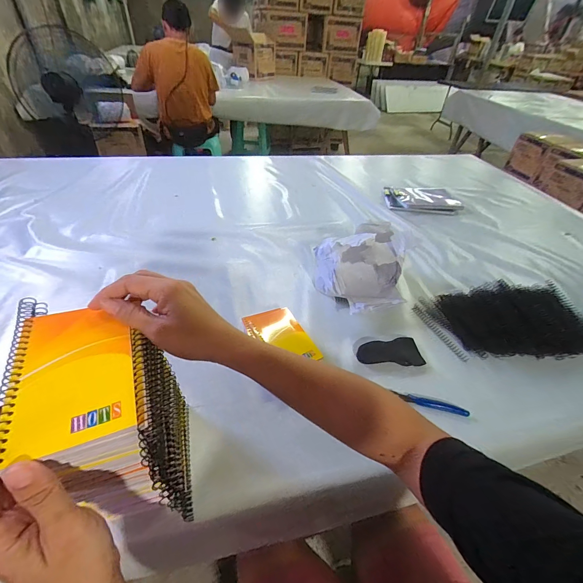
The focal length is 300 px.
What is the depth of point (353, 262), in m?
0.582
